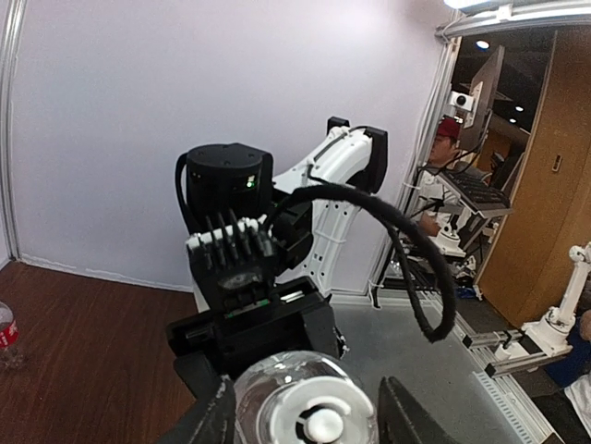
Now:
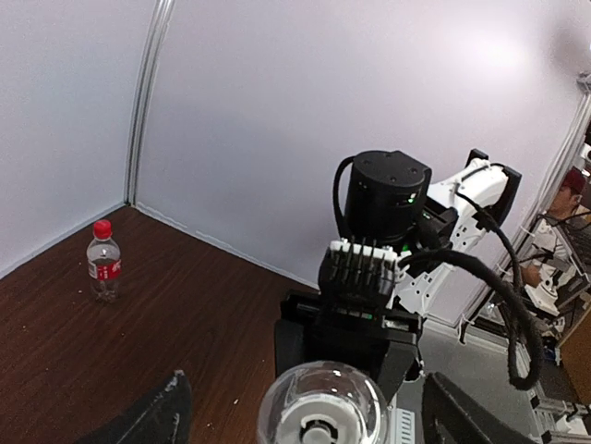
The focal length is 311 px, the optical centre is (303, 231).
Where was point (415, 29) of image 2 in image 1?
[263, 13]
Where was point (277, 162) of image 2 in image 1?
[146, 178]
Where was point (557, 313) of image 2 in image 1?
[464, 254]
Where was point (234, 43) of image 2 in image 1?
[84, 64]
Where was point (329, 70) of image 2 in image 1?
[181, 72]
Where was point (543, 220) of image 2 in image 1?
[425, 172]
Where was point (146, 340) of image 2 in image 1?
[65, 397]
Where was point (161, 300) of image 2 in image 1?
[67, 350]
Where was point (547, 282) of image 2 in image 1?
[445, 228]
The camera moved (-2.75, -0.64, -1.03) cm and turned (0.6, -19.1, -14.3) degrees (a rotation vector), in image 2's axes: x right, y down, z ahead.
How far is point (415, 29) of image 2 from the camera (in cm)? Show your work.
Same point in image 1: (263, 13)
Lens distortion: too large to triangulate
Depth by eye ≈ 52.3 cm
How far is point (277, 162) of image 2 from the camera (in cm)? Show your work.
Same point in image 1: (146, 178)
Lens distortion: too large to triangulate
Depth by eye ≈ 70.6 cm
